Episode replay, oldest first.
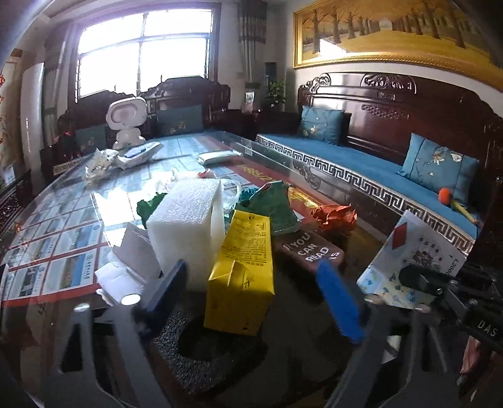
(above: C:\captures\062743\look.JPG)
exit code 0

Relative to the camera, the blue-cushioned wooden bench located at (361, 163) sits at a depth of 0.968 m.
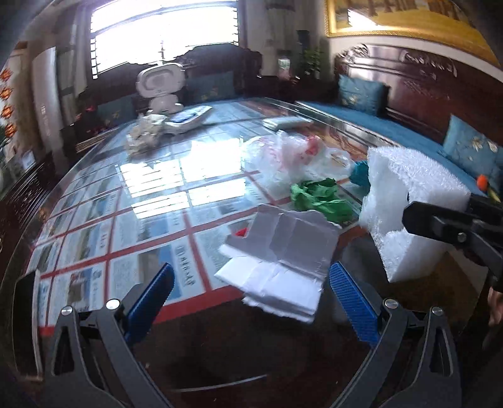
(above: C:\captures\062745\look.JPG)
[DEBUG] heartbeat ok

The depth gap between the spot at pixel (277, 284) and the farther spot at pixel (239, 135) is 0.318 m.
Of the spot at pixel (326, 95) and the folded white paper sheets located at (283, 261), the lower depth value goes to the folded white paper sheets located at (283, 261).
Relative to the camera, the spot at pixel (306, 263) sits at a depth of 0.138 m.
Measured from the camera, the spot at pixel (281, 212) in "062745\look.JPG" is 0.152 m away.
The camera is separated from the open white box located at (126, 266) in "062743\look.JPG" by 0.165 m.
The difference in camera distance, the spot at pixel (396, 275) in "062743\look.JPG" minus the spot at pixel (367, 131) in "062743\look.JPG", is -1.090 m.
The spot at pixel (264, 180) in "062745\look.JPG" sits 0.271 m from the camera.
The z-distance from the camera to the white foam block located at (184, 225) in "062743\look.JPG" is 0.129 m.
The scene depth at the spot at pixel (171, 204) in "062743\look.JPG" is 0.147 m.
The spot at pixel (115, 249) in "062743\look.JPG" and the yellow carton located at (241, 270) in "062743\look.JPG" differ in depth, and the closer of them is the yellow carton located at (241, 270) in "062743\look.JPG".
